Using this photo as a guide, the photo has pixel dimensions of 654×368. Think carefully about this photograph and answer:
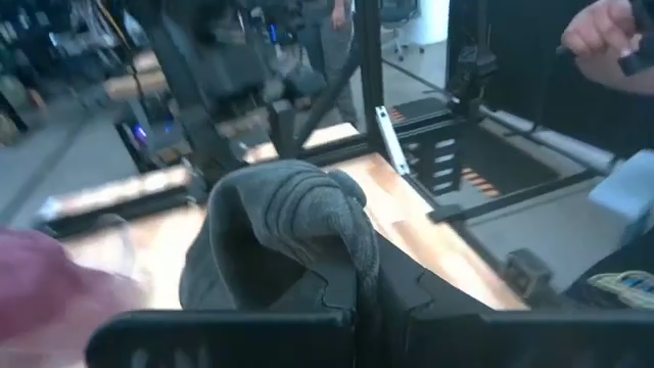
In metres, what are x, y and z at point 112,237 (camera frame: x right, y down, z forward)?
(-0.422, 0.098, 0.641)

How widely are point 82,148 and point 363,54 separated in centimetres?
362.1

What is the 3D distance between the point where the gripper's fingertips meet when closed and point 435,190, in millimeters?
803

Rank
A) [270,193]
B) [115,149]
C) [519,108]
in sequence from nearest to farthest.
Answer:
[270,193] < [519,108] < [115,149]

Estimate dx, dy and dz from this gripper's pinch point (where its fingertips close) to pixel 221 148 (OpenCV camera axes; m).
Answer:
(-0.109, -0.054, 0.195)

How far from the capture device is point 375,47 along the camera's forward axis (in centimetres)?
63.1

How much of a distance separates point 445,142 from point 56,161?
12.032 feet

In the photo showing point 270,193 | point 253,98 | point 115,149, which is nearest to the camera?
point 270,193

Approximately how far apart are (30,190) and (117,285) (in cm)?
307.7

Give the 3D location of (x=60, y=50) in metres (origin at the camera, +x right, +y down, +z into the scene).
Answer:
(-3.037, -1.548, 3.706)

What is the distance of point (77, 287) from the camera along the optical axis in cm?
44.0

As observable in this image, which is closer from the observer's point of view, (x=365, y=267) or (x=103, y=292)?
(x=365, y=267)

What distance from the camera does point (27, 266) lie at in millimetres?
393

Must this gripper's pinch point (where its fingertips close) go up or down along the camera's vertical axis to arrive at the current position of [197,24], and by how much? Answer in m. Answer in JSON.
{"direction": "up", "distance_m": 0.155}

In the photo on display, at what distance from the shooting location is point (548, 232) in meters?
1.576

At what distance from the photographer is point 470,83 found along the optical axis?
2.471 feet

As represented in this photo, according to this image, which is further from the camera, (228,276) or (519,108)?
(519,108)

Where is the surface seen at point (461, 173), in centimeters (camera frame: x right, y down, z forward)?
(34.5, -3.7, 86.0)

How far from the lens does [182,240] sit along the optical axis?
0.603m

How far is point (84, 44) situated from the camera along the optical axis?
3739 mm

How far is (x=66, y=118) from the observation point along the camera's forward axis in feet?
13.455

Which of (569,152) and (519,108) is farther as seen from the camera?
(519,108)

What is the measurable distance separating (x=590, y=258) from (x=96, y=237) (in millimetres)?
1781

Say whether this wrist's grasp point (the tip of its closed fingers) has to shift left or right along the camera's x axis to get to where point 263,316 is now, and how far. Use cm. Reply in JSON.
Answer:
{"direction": "left", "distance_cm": 1.7}

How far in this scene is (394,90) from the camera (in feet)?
11.112

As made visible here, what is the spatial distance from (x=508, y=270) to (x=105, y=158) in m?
3.442

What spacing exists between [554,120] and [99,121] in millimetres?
4553
